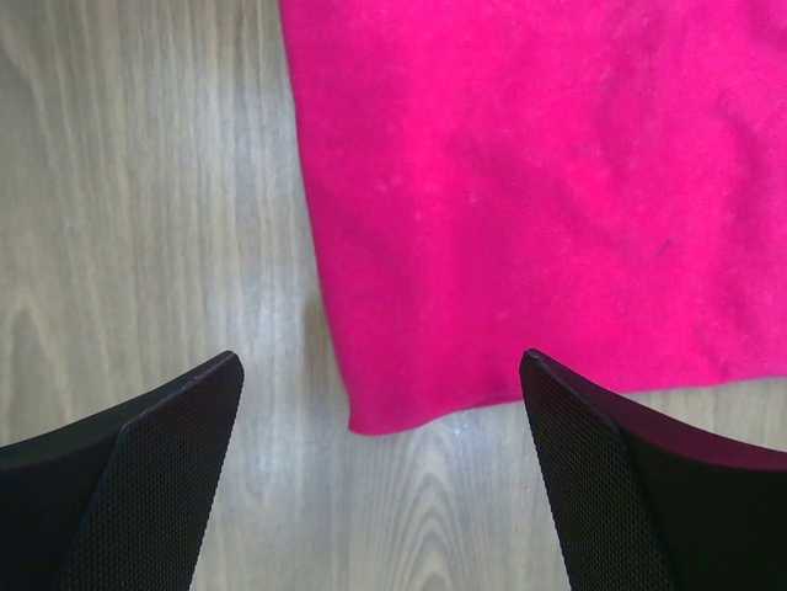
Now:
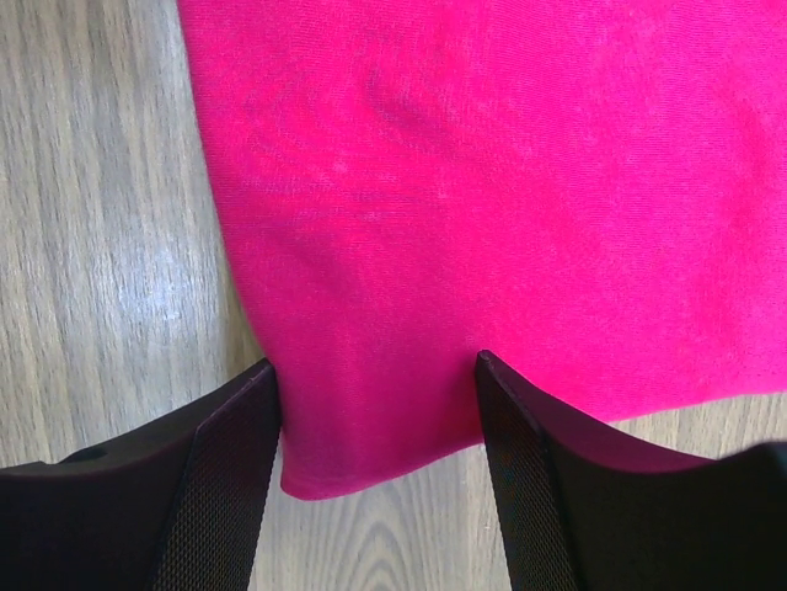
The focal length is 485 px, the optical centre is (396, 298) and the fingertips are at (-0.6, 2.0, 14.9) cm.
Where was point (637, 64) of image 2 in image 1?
[636, 90]
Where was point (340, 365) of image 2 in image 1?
[397, 330]
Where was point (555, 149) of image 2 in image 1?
[564, 160]
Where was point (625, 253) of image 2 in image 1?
[634, 244]
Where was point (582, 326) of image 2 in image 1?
[599, 307]
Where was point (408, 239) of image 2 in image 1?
[448, 233]
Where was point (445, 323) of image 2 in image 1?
[480, 300]
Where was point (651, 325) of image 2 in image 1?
[666, 309]
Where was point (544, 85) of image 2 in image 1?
[555, 112]
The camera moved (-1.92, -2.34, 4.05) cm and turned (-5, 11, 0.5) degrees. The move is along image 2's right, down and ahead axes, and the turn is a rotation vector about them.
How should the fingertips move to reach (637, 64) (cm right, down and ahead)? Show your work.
Match in image 1: (636, 90)
Lens distortion: small
Corrected for the turn = (636, 90) rotated by (5, -11, -0.5) degrees = (534, 54)
Parallax in x = 534 - 637 = -103 px
Pixels from centre = 534 - 396 = 138 px
Depth = (focal length * move right - pixels from centre * move ahead) / parallax = (485 * (-1.92) - 138 * 4.05) / (-103) = (-931.2 - 558.9) / (-103) = -1490.1 / (-103) = 14.5 cm
Right of the camera = (x - centre x) * depth / focal length = (637 - 396) * 14.5 / 485 = 7.2 cm
Down from the camera = (y - centre y) * depth / focal length = (64 - 298) * 14.5 / 485 = -7.0 cm
Offset = (right, down, depth) - fingertips = (7.2, -7.0, 14.5) - (-0.6, 2.0, 14.9) = (7.8, -9.0, -0.4) cm
Between the fingers? no
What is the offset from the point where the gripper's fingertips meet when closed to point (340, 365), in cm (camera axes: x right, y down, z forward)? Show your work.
Match in image 1: (397, 330)
Lens distortion: small
Corrected for the turn = (397, 330) rotated by (5, -11, -0.5) degrees = (303, 288)
Parallax in y = 288 - 365 = -77 px
Pixels from centre = 288 - 298 = -10 px
Depth = (focal length * move down - pixels from centre * move ahead) / parallax = (485 * (-2.34) - (-10) * 4.05) / (-77) = (-1134.9 - (-40.5)) / (-77) = -1094.4 / (-77) = 14.2 cm
Right of the camera = (x - centre x) * depth / focal length = (340 - 396) * 14.2 / 485 = -1.6 cm
Down from the camera = (y - centre y) * depth / focal length = (365 - 298) * 14.2 / 485 = 2.0 cm
Offset = (right, down, depth) - fingertips = (-1.6, 2.0, 14.2) - (-0.6, 2.0, 14.9) = (-1.0, 0.0, -0.7) cm
Between the fingers? yes
